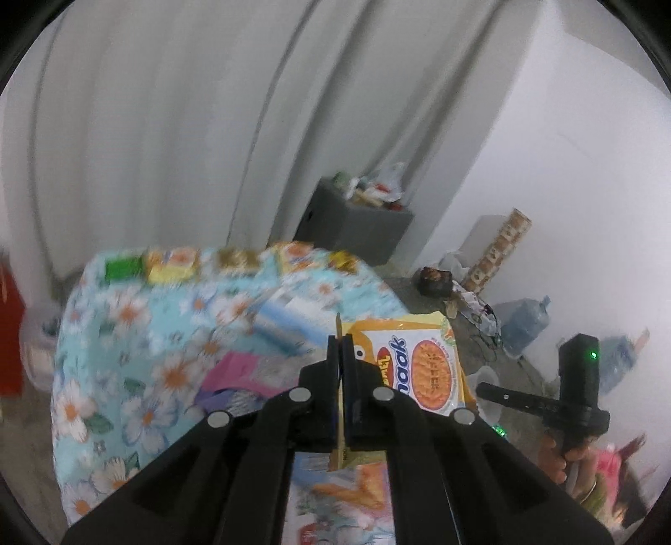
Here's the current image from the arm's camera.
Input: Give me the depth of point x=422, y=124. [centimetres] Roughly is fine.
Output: Maybe 133 cm.
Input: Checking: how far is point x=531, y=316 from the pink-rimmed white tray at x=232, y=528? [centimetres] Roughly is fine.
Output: I don't see the pink-rimmed white tray anywhere in the frame.
